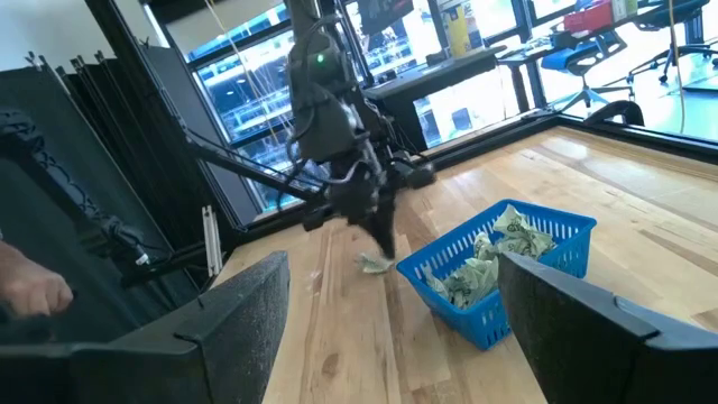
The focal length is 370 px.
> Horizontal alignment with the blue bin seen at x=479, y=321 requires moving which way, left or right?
right
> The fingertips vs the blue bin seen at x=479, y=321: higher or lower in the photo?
higher
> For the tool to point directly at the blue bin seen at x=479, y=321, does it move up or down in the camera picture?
down
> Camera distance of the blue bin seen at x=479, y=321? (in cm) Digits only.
29.2
